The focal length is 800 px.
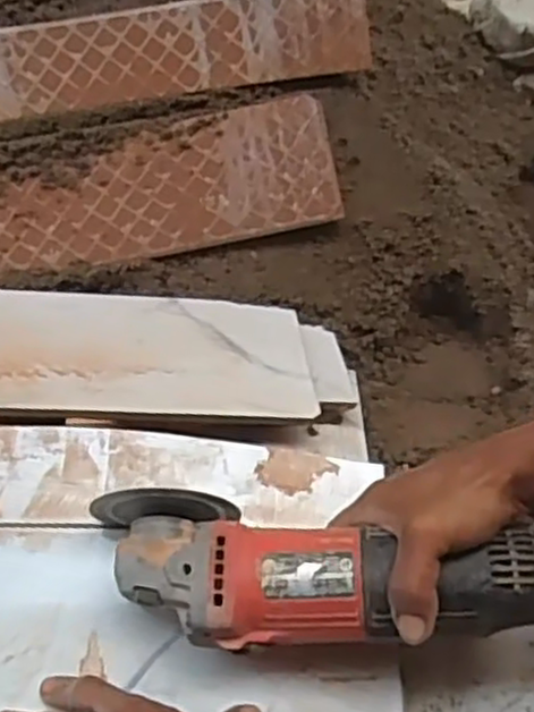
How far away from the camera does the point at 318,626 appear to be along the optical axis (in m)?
0.455

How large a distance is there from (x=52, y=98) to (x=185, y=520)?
47.5cm

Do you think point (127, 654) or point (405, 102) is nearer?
point (127, 654)

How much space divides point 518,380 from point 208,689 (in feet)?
1.379

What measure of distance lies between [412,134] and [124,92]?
0.297 metres

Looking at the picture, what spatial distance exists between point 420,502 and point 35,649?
0.254 meters

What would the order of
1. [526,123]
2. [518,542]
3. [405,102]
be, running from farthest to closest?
[526,123] > [405,102] > [518,542]

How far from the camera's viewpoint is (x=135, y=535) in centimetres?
48.8

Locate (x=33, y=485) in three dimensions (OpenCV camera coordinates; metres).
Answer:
(-0.158, 0.087, 0.550)

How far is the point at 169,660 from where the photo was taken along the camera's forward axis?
50.3 centimetres

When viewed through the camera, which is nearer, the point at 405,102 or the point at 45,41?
the point at 45,41

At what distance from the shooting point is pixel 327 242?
0.768 meters

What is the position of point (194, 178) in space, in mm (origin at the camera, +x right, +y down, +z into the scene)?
(-69, -170, 760)

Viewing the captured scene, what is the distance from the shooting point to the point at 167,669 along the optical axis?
50.1cm

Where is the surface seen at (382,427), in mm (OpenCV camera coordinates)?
(105, 65, 740)

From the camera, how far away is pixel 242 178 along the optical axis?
2.483ft

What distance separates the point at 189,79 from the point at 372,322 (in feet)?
0.966

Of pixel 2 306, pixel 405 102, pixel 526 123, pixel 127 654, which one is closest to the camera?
pixel 127 654

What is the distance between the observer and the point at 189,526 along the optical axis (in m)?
0.489

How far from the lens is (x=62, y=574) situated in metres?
0.524

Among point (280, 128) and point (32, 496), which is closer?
point (32, 496)

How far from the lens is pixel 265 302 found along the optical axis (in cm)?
76.8

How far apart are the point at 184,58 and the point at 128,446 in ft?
1.316
